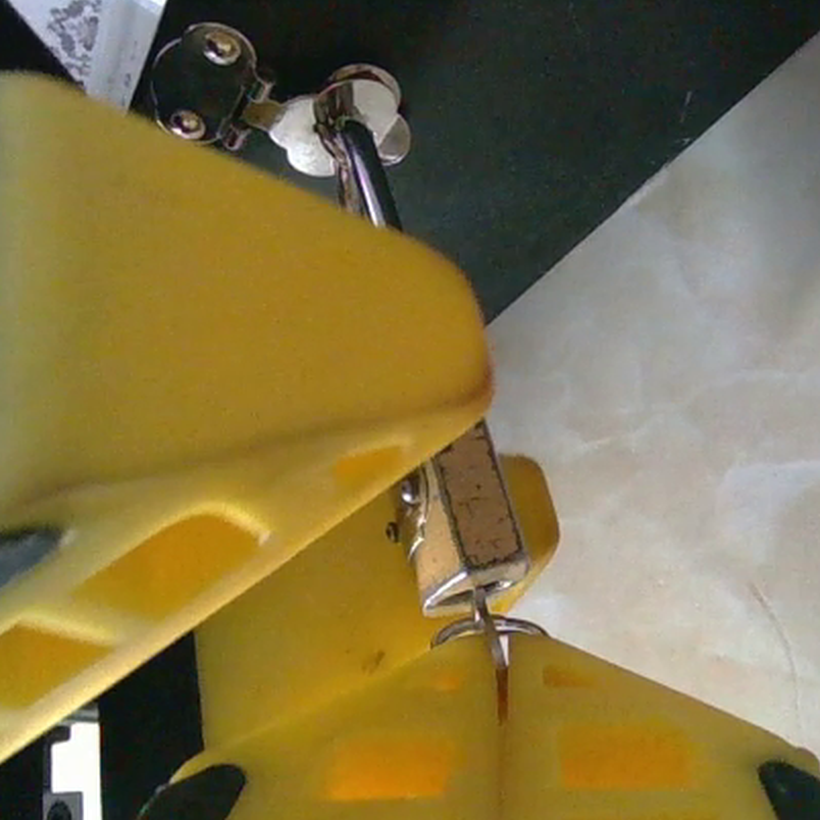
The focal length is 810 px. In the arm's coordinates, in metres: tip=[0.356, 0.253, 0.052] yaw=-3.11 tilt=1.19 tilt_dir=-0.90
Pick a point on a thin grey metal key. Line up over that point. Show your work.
Thin grey metal key: at (492, 645)
Going straight down, the gripper lands at: (734, 680)
Offset right in the picture ~ 0.007 m (measured parallel to the ground, though from here the point appears left of the landing spot)
Offset up in the picture ~ 0.003 m
Picture right, in the arm's axes = (cos(yaw), sin(yaw)) = (cos(-3.11), sin(-3.11)) = (-1.000, -0.032)
Picture up, in the arm's axes = (-sin(yaw), cos(yaw)) = (0.032, -1.000)
Move = offset right * picture right + offset up * picture up = 0.007 * (-1.000, -0.032) + 0.003 * (0.032, -1.000) = (-0.007, -0.003) m
Target = tip + move = (0.356, 0.253) + (-0.007, -0.003) = (0.349, 0.250) m
Distance to move = sqrt((-0.007)**2 + (-0.003)**2) = 0.008 m
Lined up before moving (within 0.02 m)? 0.008 < 0.02, so yes
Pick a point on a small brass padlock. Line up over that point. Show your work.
Small brass padlock: at (476, 513)
Going straight down, the gripper lands at: (734, 680)
Offset right in the picture ~ 0.004 m
Offset up in the picture ~ 0.018 m
Picture right, in the arm's axes = (cos(yaw), sin(yaw)) = (cos(-3.11), sin(-3.11)) = (-1.000, -0.032)
Picture up, in the arm's axes = (-sin(yaw), cos(yaw)) = (0.032, -1.000)
Move = offset right * picture right + offset up * picture up = 0.004 * (-1.000, -0.032) + 0.018 * (0.032, -1.000) = (-0.003, -0.018) m
Target = tip + move = (0.356, 0.253) + (-0.003, -0.018) = (0.353, 0.235) m
Distance to move = sqrt((-0.003)**2 + (-0.018)**2) = 0.018 m
Lined up before moving (within 0.02 m)? 0.018 < 0.02, so yes
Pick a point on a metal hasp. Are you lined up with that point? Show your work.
Metal hasp: at (300, 131)
Going straight down, the gripper lands at: (734, 680)
Offset right in the picture ~ -0.017 m
Offset up in the picture ~ 0.081 m
Picture right, in the arm's axes = (cos(yaw), sin(yaw)) = (cos(-3.11), sin(-3.11)) = (-1.000, -0.032)
Picture up, in the arm's axes = (-sin(yaw), cos(yaw)) = (0.032, -1.000)
Move = offset right * picture right + offset up * picture up = -0.017 * (-1.000, -0.032) + 0.081 * (0.032, -1.000) = (0.020, -0.080) m
Target = tip + move = (0.356, 0.253) + (0.020, -0.080) = (0.376, 0.173) m
Distance to move = sqrt(0.020**2 + (-0.080)**2) = 0.082 m
Lined up (within 0.02 m)? 0.082 >= 0.02, so no
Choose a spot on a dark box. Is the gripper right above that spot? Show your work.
Dark box: at (655, 1)
Going straight down, the gripper lands at: (734, 680)
Offset right in the picture ~ 0.027 m (measured parallel to the ground, though from here the point appears left of the landing spot)
Offset up in the picture ~ 0.086 m
Picture right, in the arm's axes = (cos(yaw), sin(yaw)) = (cos(-3.11), sin(-3.11)) = (-1.000, -0.032)
Picture up, in the arm's axes = (-sin(yaw), cos(yaw)) = (0.032, -1.000)
Move = offset right * picture right + offset up * picture up = 0.027 * (-1.000, -0.032) + 0.086 * (0.032, -1.000) = (-0.024, -0.087) m
Target = tip + move = (0.356, 0.253) + (-0.024, -0.087) = (0.332, 0.166) m
Distance to move = sqrt((-0.024)**2 + (-0.087)**2) = 0.090 m
Lined up (within 0.02 m)? 0.090 >= 0.02, so no
